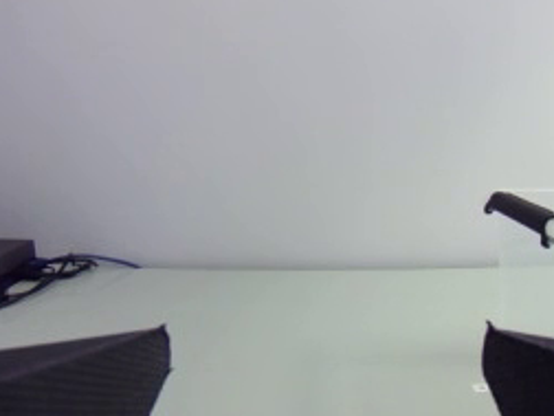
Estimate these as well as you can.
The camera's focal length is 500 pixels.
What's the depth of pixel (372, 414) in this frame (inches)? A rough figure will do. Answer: About 15 inches
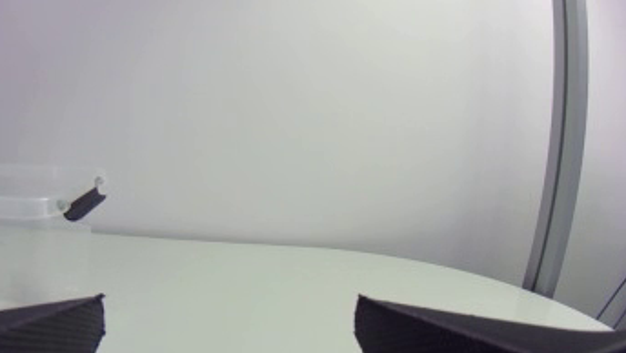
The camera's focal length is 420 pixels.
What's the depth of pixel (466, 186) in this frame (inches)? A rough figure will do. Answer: About 34 inches
